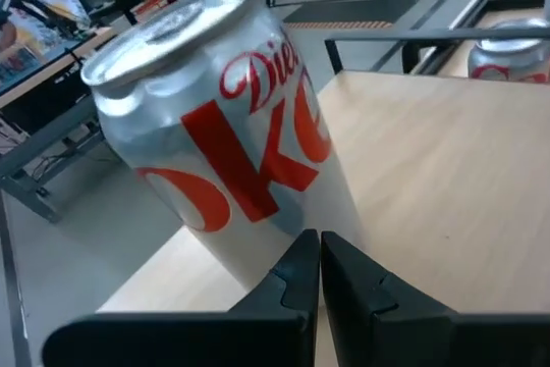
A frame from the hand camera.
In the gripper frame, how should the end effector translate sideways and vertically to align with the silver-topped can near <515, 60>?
17.3 centimetres to the right, then 6.1 centimetres up.
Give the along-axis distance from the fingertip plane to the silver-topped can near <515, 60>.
~18.8 centimetres.
